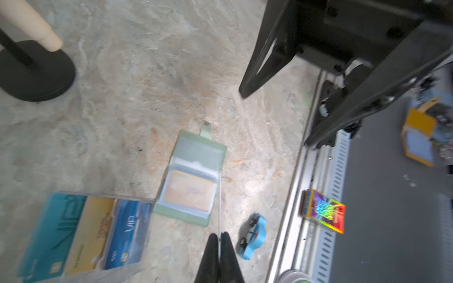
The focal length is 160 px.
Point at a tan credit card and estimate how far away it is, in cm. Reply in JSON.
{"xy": [191, 191], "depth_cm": 29.8}
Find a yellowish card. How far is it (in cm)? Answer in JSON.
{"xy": [88, 243], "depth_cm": 21.1}
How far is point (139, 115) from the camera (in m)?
0.326
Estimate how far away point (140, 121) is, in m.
0.323
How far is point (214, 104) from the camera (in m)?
0.377
